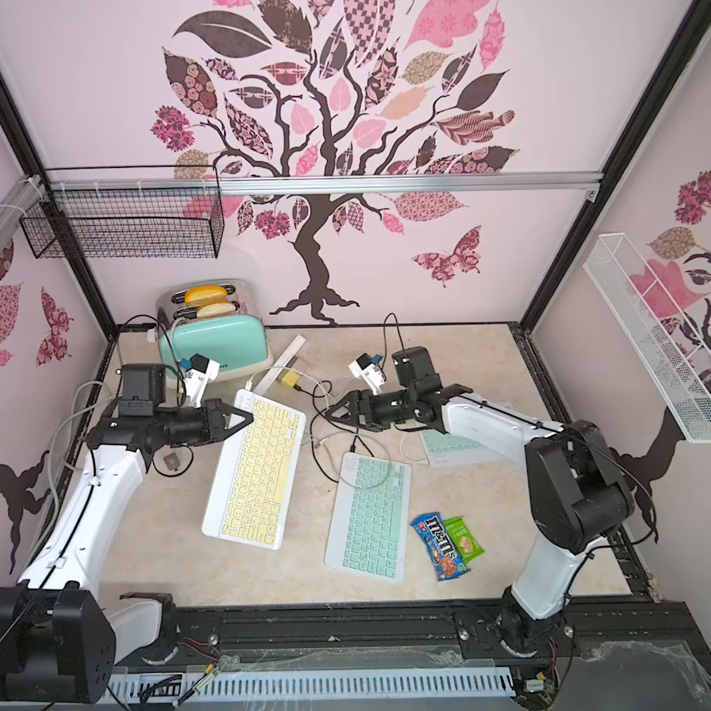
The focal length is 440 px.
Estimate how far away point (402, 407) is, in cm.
80.3
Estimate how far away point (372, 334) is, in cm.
122.9
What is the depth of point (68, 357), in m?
1.07
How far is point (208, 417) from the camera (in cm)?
67.5
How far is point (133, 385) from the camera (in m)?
0.62
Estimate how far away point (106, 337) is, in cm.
125.1
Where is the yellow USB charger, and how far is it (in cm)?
(288, 378), 108.9 cm
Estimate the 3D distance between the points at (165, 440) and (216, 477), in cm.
10.9
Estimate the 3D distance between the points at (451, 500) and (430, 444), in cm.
13.2
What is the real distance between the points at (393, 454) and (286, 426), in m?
0.30
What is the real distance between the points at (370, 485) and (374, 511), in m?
0.06
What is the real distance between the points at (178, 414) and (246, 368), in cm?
41.5
